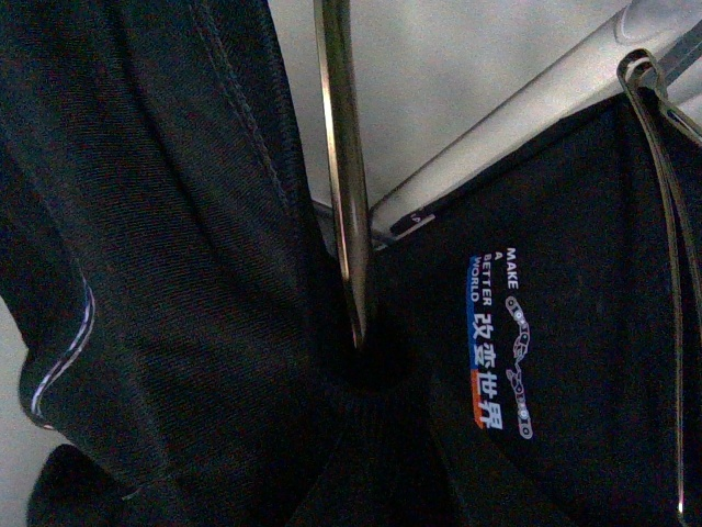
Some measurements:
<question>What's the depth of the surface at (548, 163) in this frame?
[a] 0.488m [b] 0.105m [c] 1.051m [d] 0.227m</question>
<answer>[a]</answer>
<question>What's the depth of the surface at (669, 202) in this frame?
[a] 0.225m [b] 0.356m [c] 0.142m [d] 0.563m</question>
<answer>[b]</answer>
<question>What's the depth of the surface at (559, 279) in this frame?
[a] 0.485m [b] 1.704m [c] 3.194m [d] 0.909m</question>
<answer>[a]</answer>
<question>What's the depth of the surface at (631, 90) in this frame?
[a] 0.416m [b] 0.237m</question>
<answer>[a]</answer>
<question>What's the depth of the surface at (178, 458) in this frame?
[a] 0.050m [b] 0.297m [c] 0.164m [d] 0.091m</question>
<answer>[d]</answer>
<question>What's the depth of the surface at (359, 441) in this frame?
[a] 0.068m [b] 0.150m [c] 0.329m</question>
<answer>[a]</answer>
